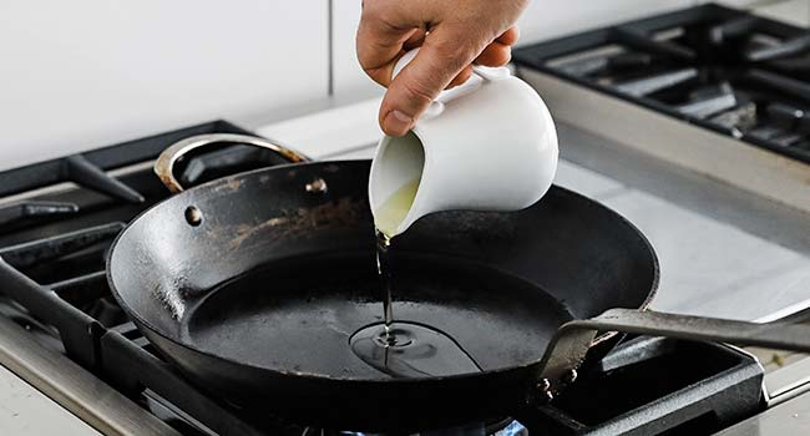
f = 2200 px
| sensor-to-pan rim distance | 1.093 m |
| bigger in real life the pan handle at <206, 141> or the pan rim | The pan rim |
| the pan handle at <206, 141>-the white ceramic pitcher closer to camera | The white ceramic pitcher |
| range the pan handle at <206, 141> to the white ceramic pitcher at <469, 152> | 0.297 m |
